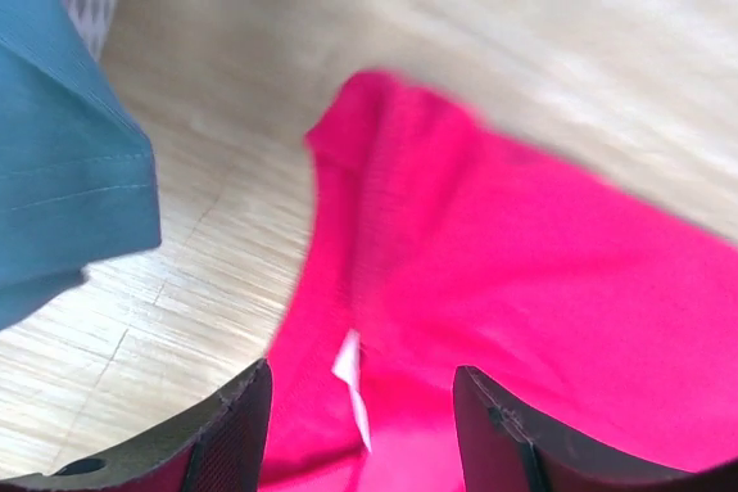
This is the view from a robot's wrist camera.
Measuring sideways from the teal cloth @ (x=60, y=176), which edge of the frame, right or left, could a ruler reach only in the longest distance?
Right.
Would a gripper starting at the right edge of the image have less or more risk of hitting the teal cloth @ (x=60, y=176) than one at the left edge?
Less.
